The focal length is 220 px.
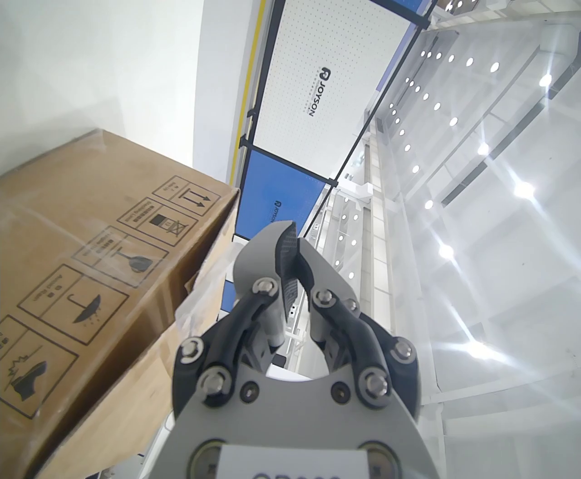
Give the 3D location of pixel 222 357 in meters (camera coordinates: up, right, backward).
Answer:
(-0.037, -0.023, -0.067)

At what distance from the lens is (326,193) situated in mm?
2564

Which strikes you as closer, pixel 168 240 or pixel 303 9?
pixel 168 240

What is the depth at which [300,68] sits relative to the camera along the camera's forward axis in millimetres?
1800

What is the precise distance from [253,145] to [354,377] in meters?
2.588

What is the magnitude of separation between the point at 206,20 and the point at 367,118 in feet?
4.693

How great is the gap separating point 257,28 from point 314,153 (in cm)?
112.2

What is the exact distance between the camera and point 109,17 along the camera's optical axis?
0.169 metres

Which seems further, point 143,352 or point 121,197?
point 121,197

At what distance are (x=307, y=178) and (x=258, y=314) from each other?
8.265 feet

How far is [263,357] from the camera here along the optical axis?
0.291ft

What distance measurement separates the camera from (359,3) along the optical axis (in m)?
1.434

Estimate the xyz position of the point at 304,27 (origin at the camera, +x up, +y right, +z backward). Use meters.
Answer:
(1.654, 0.056, -1.602)

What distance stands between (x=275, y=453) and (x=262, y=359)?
0.039 m

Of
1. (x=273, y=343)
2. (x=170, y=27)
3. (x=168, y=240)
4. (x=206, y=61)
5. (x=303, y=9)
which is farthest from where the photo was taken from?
(x=303, y=9)

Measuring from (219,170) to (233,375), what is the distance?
7.798 feet

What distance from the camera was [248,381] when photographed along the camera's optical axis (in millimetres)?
63

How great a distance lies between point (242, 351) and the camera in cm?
7.2

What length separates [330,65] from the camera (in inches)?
68.45

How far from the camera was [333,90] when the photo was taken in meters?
1.859

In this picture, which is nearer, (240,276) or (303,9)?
(240,276)

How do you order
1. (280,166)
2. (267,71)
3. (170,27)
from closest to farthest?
1. (170,27)
2. (267,71)
3. (280,166)

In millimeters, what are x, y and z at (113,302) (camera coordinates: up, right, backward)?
(-38, -110, -124)
